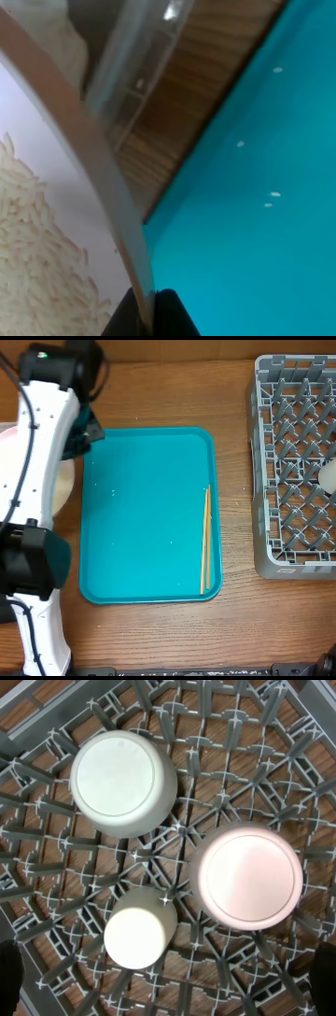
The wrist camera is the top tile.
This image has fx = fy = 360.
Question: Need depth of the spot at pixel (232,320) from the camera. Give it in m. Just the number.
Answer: 0.299

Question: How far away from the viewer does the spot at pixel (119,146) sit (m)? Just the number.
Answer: 0.275

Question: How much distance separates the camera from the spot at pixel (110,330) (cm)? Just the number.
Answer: 6.7

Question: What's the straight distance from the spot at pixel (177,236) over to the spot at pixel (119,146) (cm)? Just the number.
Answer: 8.5

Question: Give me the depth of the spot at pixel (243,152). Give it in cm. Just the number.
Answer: 26.0

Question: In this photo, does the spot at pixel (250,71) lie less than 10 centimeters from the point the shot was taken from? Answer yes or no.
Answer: No

